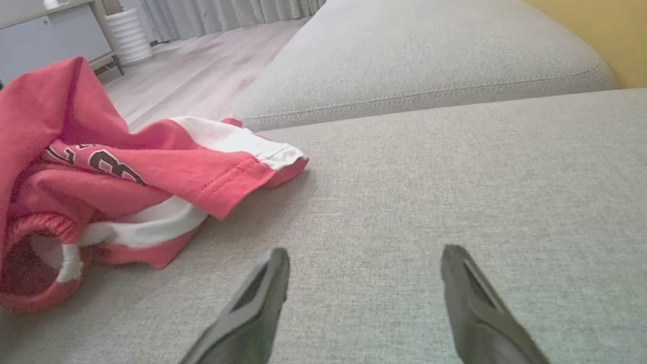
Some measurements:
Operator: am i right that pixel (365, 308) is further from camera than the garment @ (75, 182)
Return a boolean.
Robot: false
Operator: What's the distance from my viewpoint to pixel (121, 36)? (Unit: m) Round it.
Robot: 2.99 m
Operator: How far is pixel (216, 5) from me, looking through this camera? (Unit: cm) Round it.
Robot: 357 cm
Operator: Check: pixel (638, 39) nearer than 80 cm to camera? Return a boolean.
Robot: true
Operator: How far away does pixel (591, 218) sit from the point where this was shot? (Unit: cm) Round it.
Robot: 17 cm
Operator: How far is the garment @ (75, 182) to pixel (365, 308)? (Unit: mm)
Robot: 153 mm
